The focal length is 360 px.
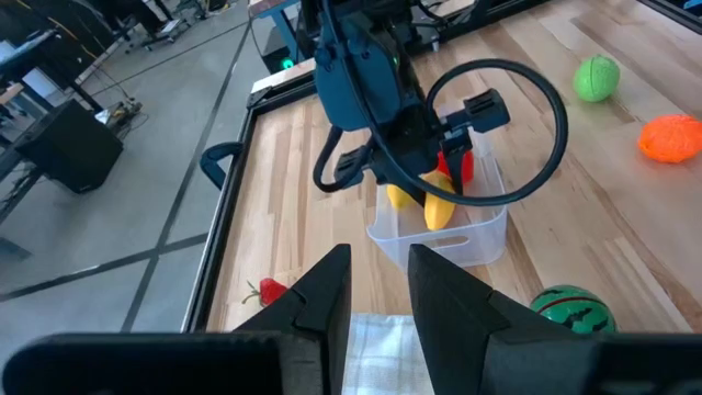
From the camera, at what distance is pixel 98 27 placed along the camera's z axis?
16.012 feet

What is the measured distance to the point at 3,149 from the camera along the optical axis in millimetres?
3224

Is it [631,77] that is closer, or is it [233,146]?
[631,77]

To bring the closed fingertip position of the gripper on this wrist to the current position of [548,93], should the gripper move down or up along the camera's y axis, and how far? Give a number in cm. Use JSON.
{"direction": "up", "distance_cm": 11.4}

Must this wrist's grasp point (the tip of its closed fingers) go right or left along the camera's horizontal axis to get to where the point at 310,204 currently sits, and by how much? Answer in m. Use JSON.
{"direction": "left", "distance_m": 0.078}

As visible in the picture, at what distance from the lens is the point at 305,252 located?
1.649 ft

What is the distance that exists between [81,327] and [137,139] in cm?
229.0

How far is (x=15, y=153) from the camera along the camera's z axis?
123.88 inches

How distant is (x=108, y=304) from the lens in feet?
6.999

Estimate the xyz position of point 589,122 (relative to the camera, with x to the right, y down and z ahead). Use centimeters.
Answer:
(30.4, -10.1, 45.3)

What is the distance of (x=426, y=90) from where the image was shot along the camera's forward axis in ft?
2.121

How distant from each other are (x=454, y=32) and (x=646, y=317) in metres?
0.606

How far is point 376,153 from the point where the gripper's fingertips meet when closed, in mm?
254

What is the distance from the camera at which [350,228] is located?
49.9 cm

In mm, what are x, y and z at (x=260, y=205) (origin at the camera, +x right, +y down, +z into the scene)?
(-161, 8, 615)

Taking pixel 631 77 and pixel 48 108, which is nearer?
pixel 631 77

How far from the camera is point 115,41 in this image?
5.238 metres

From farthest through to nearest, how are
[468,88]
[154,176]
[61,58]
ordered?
[61,58] > [154,176] > [468,88]

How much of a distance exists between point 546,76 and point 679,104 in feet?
0.561

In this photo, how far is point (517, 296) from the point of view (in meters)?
0.351

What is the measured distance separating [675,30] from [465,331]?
66.6 centimetres

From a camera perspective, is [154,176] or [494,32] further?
[154,176]

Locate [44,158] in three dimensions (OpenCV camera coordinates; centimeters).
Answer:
(-276.3, -37.9, 313.6)

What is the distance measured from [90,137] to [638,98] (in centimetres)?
418.7

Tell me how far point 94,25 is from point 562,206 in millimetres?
6326

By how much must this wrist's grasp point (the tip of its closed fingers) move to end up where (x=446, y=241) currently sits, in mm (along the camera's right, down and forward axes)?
(87, 24, 262)

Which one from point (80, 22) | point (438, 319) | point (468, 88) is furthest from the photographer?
point (80, 22)
